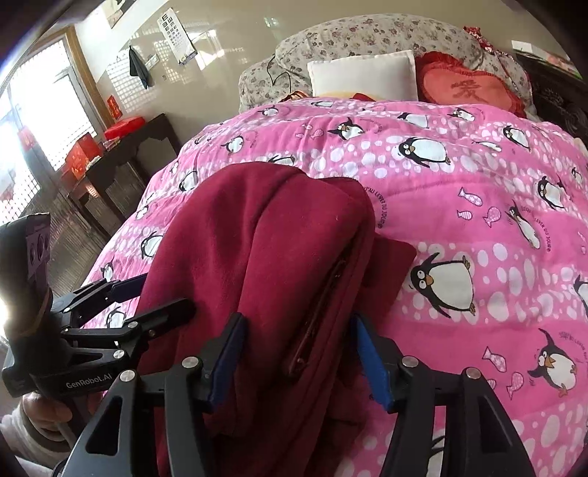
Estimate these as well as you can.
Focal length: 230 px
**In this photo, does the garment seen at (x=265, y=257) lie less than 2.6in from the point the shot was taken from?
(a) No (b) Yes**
a

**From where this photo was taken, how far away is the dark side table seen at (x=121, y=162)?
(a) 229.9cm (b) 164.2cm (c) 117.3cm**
c

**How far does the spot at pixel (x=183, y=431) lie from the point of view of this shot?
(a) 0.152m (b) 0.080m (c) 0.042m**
c

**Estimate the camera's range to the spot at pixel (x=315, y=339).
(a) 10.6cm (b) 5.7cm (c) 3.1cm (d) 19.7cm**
a

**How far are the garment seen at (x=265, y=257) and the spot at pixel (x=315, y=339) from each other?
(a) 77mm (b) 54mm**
b

